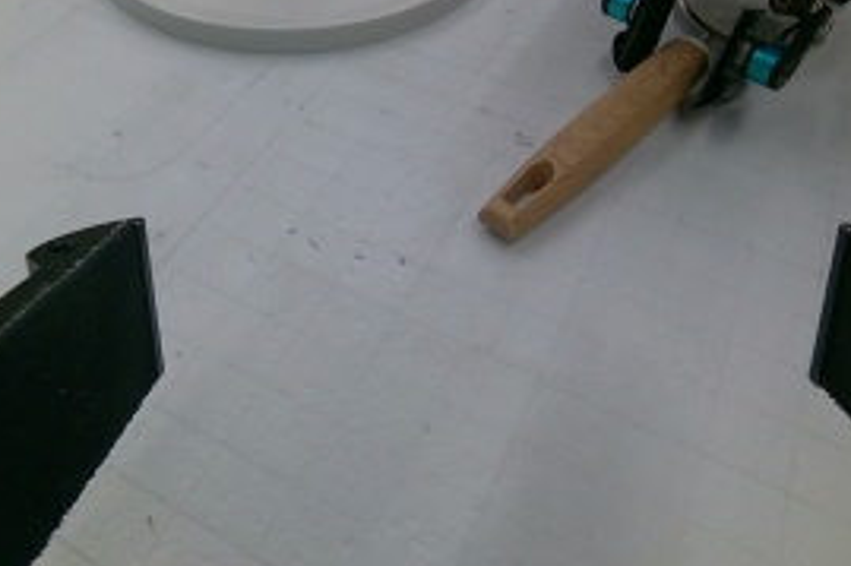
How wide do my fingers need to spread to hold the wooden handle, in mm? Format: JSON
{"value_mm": 21}
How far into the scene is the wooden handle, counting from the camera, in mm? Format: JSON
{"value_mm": 260}
